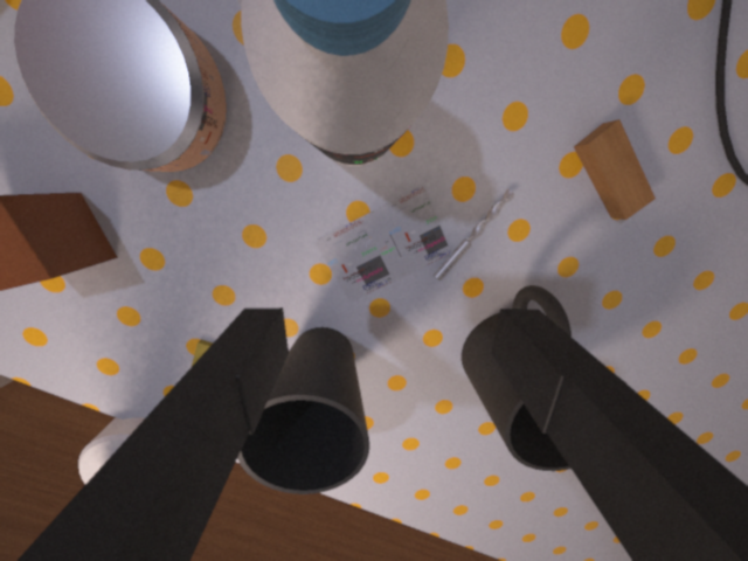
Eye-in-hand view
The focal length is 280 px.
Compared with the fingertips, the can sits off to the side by 12.8 cm to the left.
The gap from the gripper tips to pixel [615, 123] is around 19.6 cm.
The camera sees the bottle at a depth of 6.9 cm.
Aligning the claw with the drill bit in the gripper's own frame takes 6.6 cm to the right and 1.5 cm up.
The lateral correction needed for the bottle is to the left.
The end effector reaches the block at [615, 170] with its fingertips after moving 15.2 cm to the right, 5.8 cm up and 10.1 cm forward.
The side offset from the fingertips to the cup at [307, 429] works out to 5.2 cm to the left.
